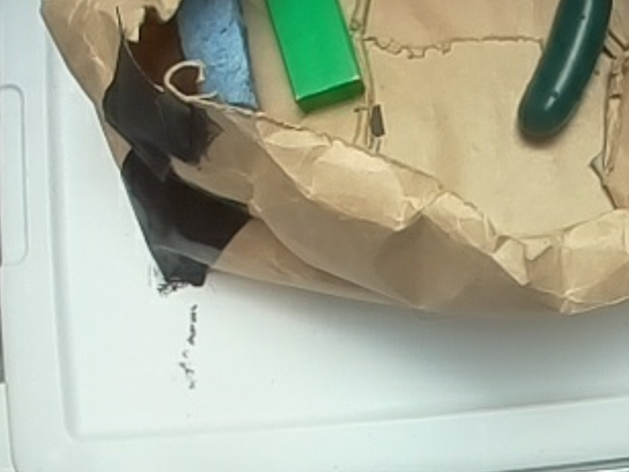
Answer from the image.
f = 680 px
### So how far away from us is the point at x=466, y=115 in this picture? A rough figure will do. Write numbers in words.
Thirty-one centimetres

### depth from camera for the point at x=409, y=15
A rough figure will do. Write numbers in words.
Thirty-two centimetres

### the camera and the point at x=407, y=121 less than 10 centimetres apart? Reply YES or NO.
NO

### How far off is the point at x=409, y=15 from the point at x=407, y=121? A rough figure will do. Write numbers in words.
Five centimetres

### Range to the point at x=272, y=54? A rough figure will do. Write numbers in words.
Thirty-two centimetres

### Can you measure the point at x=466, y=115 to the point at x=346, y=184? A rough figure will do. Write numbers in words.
Twelve centimetres

